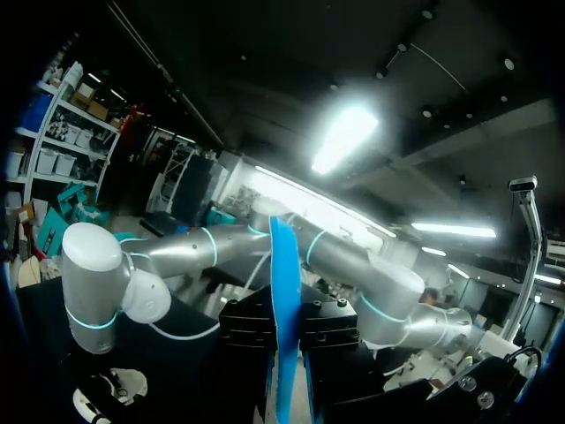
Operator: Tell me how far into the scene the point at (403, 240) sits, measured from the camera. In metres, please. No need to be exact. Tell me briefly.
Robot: The distance from the camera to the point at (403, 240) is 5.47 metres.
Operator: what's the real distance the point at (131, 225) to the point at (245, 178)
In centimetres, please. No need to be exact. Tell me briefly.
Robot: The 3D distance between the point at (131, 225) and the point at (245, 178) comes to 370 centimetres.
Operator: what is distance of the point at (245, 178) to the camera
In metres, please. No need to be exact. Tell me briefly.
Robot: In this image, the depth of the point at (245, 178) is roughly 5.71 metres.
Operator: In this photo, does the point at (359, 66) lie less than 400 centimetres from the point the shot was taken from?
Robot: Yes.
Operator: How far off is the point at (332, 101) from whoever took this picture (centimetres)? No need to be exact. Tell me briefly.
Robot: The point at (332, 101) lies at roughly 245 centimetres from the camera.
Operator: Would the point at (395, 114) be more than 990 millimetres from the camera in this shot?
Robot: Yes.
